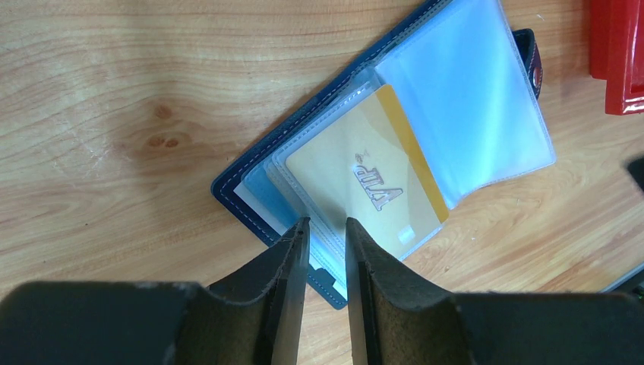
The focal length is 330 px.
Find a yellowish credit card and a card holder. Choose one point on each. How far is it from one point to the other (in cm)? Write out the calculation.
Yellowish credit card: pixel (358, 167), depth: about 14.1 cm
Card holder: pixel (448, 58), depth: about 14.3 cm
Offset in the image plane: about 6.2 cm
Depth offset = 14.3 - 14.1 = 0.2 cm
Straight-line distance = sqrt(offset in the image plane^2 + depth offset^2) = sqrt(6.2^2 + 0.2^2) = 6.2 cm
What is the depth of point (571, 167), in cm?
25.5
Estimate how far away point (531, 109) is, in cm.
16.0
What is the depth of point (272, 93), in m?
0.130
